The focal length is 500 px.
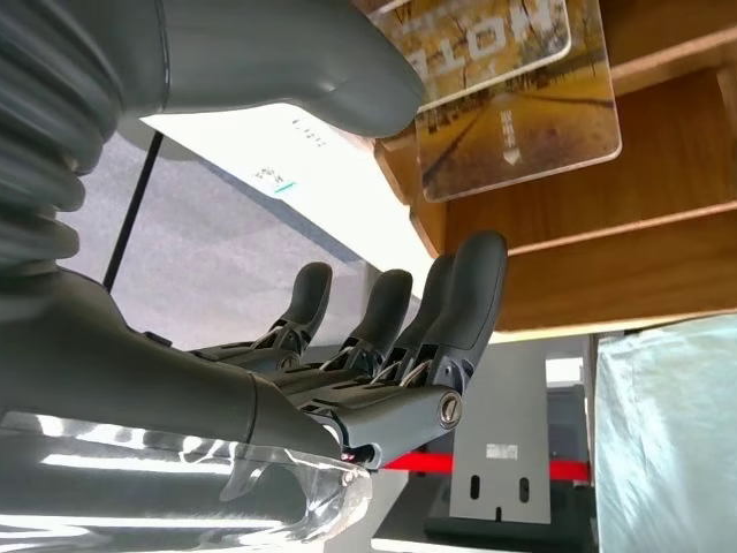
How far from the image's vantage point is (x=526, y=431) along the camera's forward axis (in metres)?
1.02

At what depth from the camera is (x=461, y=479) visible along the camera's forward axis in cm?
101.4

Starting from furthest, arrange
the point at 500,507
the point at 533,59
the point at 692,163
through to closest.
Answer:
the point at 500,507 > the point at 692,163 > the point at 533,59

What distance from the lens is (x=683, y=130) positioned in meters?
0.15

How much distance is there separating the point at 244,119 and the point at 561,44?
0.18m

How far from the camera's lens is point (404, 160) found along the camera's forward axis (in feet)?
0.53

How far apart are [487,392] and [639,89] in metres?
1.00

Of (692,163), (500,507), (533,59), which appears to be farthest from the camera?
(500,507)

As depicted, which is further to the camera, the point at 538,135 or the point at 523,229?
the point at 523,229

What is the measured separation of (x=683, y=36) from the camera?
11.1 cm

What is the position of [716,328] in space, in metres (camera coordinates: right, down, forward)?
(0.340, 0.051, 0.453)

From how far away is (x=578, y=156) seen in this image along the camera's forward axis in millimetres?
123

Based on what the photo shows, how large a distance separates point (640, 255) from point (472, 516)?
3.080ft

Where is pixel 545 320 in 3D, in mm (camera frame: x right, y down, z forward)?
(66, 16, 179)

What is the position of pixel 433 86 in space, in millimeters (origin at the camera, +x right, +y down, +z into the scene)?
(17, -48, 125)

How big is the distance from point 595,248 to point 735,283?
0.152 ft

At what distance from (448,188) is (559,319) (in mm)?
71

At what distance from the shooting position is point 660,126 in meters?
0.15

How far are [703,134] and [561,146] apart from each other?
58 millimetres

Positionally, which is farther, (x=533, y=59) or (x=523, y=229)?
(x=523, y=229)

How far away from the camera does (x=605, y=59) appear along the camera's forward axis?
119 mm

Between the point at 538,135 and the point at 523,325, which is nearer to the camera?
the point at 538,135

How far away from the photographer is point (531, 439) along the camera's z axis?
3.328 feet
